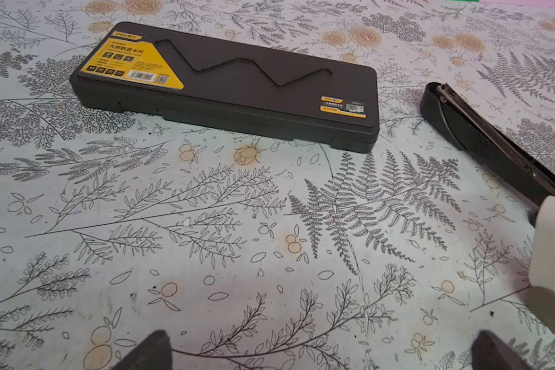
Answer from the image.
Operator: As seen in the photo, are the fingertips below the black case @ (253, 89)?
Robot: yes
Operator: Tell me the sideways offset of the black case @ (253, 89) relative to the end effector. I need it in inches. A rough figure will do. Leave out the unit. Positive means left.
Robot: 2
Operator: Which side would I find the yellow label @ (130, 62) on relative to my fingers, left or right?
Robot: left
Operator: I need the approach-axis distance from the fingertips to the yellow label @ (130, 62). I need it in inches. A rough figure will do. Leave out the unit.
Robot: 8
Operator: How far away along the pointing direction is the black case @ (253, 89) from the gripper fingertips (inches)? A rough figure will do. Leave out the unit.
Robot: 8
